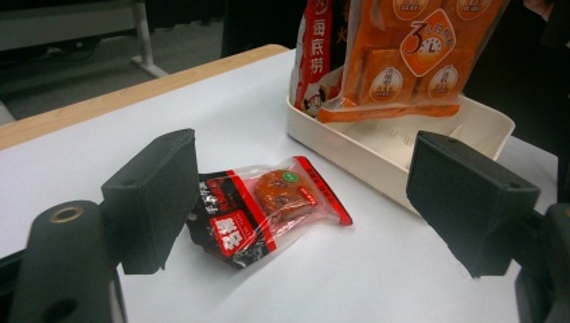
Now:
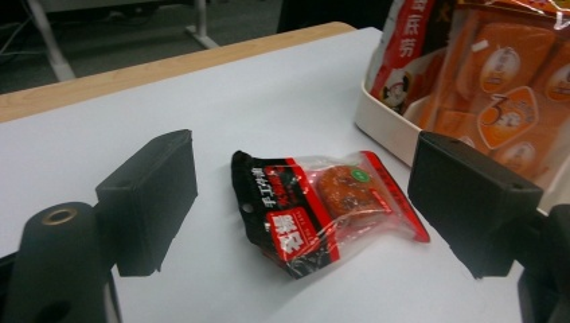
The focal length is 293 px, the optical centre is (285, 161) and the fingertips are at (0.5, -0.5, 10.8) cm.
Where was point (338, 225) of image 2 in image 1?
[271, 220]
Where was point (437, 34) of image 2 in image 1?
[340, 54]
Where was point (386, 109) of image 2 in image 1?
[309, 119]
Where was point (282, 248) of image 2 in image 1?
[225, 246]
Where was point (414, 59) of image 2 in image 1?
[325, 74]
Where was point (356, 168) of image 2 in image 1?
[287, 171]
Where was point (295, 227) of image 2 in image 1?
[235, 227]
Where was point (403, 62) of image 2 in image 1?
[317, 77]
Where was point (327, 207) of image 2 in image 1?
[262, 207]
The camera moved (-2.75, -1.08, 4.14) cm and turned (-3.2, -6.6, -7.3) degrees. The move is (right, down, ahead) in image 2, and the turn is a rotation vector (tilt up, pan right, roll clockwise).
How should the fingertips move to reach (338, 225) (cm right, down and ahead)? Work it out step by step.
Same point in image 1: (271, 220)
Lens distortion: small
With the camera's turn undone = (271, 220) rotated by (3.2, 6.6, 7.3) degrees = (298, 203)
Disparity in x = 298 - 338 = -40 px
Pixels from centre = 298 - 285 = 13 px
Depth = (focal length * move right - pixels from centre * move ahead) / disparity = (293 * (-2.75) - 13 * 4.14) / (-40) = (-805.75 - 53.82) / (-40) = -859.57 / (-40) = 21.5 cm
Right of the camera = (x - centre x) * depth / focal length = (338 - 285) * 21.5 / 293 = 3.9 cm
Down from the camera = (y - centre y) * depth / focal length = (225 - 161) * 21.5 / 293 = 4.7 cm
Offset = (right, down, depth) - fingertips = (3.9, 4.7, 21.5) - (0.5, -0.5, 10.8) = (3.4, 5.2, 10.7) cm
If I closed now, would that point be between the fingertips? no
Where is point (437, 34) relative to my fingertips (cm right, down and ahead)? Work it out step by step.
Same point in image 1: (340, 54)
Lens distortion: small
With the camera's turn undone = (340, 54) rotated by (3.2, 6.6, 7.3) degrees = (393, 42)
Disparity in x = 393 - 437 = -44 px
Pixels from centre = 393 - 285 = 108 px
Depth = (focal length * move right - pixels from centre * move ahead) / disparity = (293 * (-2.75) - 108 * 4.14) / (-44) = (-805.75 - 447.12) / (-44) = -1252.87 / (-44) = 28.5 cm
Right of the camera ~ 15.1 cm
Down from the camera ~ -12.5 cm
Offset = (right, down, depth) - fingertips = (15.1, -12.5, 28.5) - (0.5, -0.5, 10.8) = (14.6, -12.0, 17.7) cm
If I closed now, would that point be between the fingertips? no
